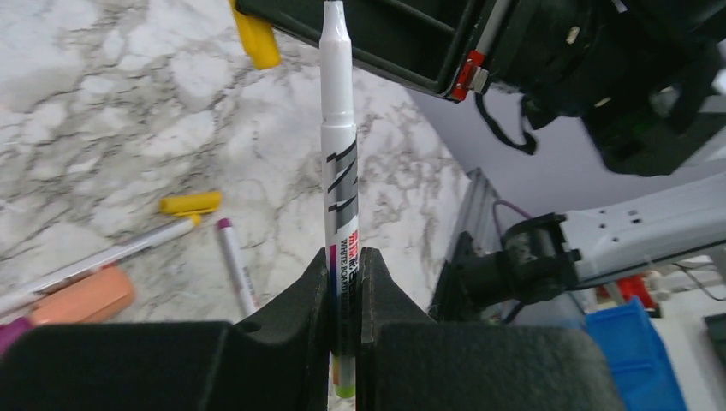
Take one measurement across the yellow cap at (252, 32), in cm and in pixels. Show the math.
Physical size: about 1.2 cm
Endpoints: (241, 36), (272, 27)
Apparent size = sqrt((272 - 241)^2 + (36 - 27)^2) = 32 px
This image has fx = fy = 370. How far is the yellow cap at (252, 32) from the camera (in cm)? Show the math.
Distance from the camera = focal length * physical size / apparent size = 370 * 1.2 / 32 = 13.9 cm
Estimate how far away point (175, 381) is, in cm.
3.1
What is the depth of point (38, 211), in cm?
19.8
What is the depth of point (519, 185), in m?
0.73
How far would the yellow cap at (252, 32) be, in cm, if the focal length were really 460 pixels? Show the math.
Distance from the camera = focal length * physical size / apparent size = 460 * 1.2 / 32 = 17.2 cm
